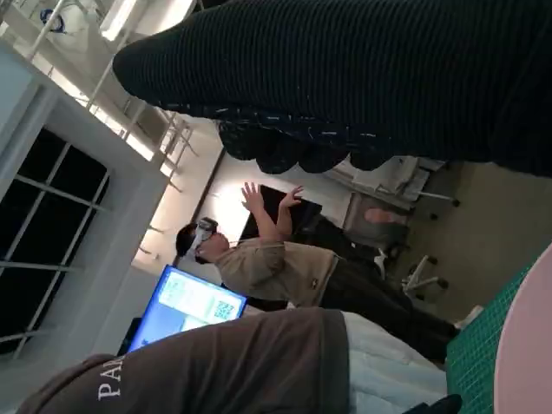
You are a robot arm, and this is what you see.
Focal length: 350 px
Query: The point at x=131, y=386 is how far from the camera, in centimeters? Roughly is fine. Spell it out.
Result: forty-six centimetres
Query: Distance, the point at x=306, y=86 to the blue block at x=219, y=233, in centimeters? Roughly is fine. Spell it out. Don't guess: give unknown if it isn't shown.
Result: unknown
